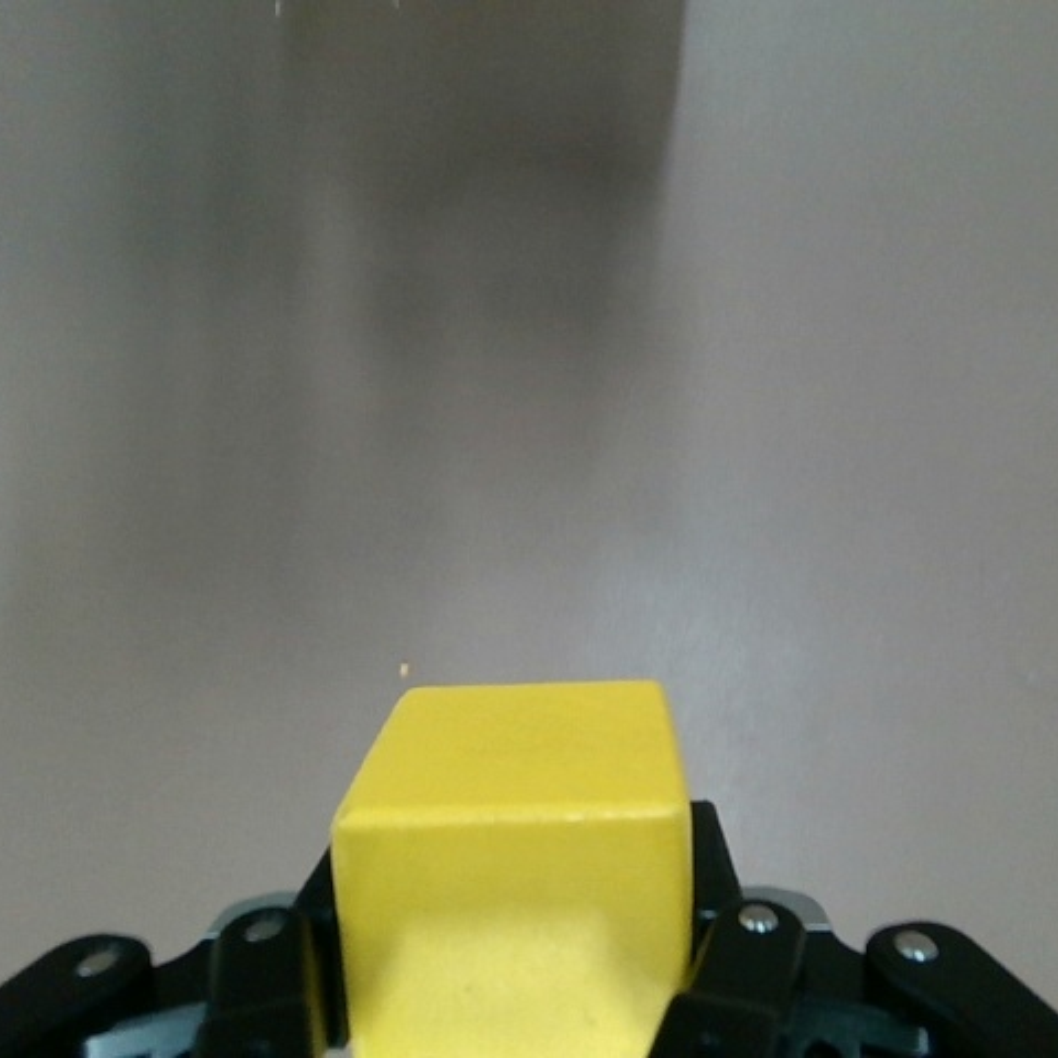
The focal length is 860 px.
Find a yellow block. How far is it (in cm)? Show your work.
Location: (512, 836)
Edge pixels: (333, 870), (691, 870)
Size in the image = 691 - 333 = 358 px
True size ≈ 5.0 cm
Depth = focal length · true size / size in the image = 860 · 5.0 / 358 = 12.0 cm
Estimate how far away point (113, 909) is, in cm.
42.6
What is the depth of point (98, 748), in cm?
41.8
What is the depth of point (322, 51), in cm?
38.3
